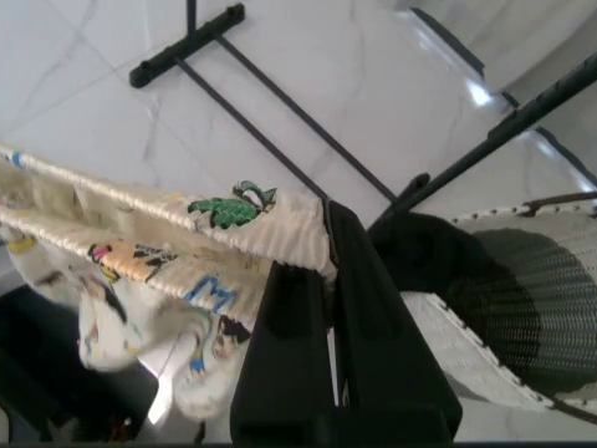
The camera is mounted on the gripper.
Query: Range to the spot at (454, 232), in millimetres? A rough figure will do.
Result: 521 mm
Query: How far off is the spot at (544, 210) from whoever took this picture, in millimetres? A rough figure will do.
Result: 633 mm
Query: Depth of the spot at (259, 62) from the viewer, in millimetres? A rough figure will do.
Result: 1146 mm
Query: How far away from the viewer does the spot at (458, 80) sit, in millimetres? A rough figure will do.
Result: 1324 mm
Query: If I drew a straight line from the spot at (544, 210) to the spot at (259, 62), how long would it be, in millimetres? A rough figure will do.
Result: 837 mm
